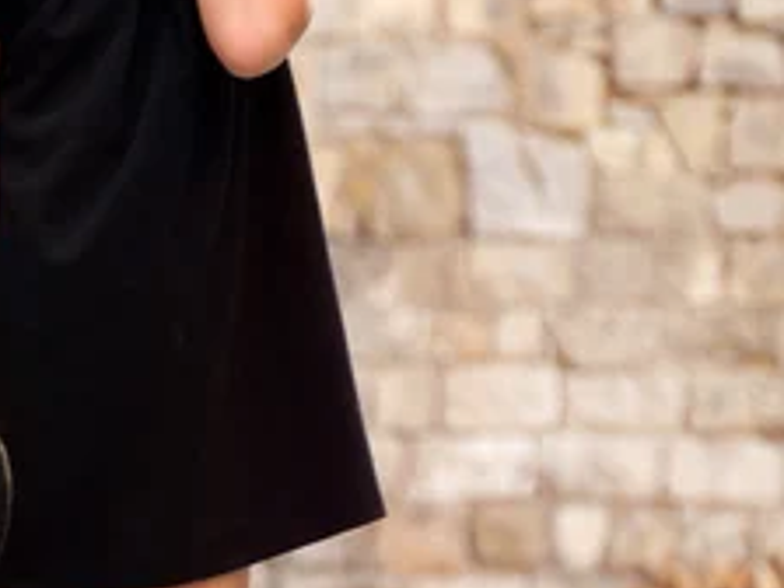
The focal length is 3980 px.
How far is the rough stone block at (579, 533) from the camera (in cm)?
1454.7
